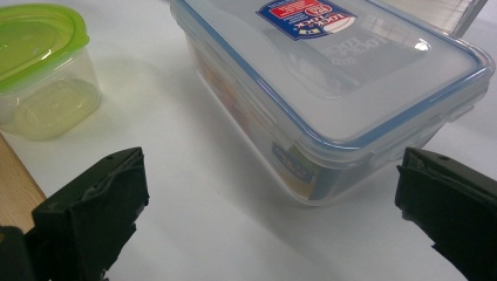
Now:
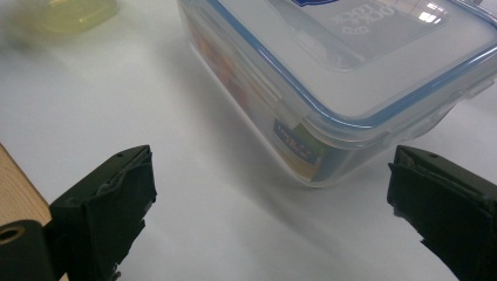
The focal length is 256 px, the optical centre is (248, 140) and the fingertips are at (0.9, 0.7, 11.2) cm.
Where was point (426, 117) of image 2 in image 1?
[408, 139]
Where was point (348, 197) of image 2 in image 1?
[344, 215]
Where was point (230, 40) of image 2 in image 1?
[231, 71]
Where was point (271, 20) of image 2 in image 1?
[269, 54]
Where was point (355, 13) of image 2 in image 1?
[344, 46]
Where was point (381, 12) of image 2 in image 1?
[367, 44]
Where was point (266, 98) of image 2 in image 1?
[263, 123]
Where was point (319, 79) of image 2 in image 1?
[310, 106]
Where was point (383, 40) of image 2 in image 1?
[369, 70]
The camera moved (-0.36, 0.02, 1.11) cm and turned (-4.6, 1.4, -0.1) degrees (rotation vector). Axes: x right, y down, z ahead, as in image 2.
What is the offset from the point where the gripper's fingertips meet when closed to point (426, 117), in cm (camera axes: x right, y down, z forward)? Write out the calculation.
Same point in image 1: (408, 139)
Lens distortion: small
Without the rotation = (408, 139) rotated by (4.6, -1.4, 0.1) degrees = (400, 119)
Parallax in x = 400 - 426 = -26 px
Pixels from centre = 400 - 248 = 152 px
Depth = (focal length * move right - pixels from centre * move ahead) / parallax = (256 * (-0.36) - 152 * 1.11) / (-26) = (-92.16 - 168.72) / (-26) = -260.88 / (-26) = 10.0 cm
Right of the camera = (x - centre x) * depth / focal length = (426 - 248) * 10.0 / 256 = 7.0 cm
Down from the camera = (y - centre y) * depth / focal length = (117 - 140) * 10.0 / 256 = -0.9 cm
Offset = (right, down, depth) - fingertips = (7.0, -0.9, 10.0) - (0.9, 0.7, 11.2) = (6.1, -1.6, -1.2) cm
Is that point where the fingertips would close? no
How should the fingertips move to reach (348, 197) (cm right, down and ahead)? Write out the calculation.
Same point in image 1: (344, 215)
Lens distortion: small
Without the rotation = (344, 215) rotated by (4.6, -1.4, 0.1) degrees = (335, 193)
Parallax in x = 335 - 348 = -13 px
Pixels from centre = 335 - 248 = 87 px
Depth = (focal length * move right - pixels from centre * move ahead) / parallax = (256 * (-0.36) - 87 * 1.11) / (-13) = (-92.16 - 96.57) / (-13) = -188.73 / (-13) = 14.5 cm
Right of the camera = (x - centre x) * depth / focal length = (348 - 248) * 14.5 / 256 = 5.7 cm
Down from the camera = (y - centre y) * depth / focal length = (197 - 140) * 14.5 / 256 = 3.2 cm
Offset = (right, down, depth) - fingertips = (5.7, 3.2, 14.5) - (0.9, 0.7, 11.2) = (4.8, 2.5, 3.3) cm
Is that point where the fingertips would close? no
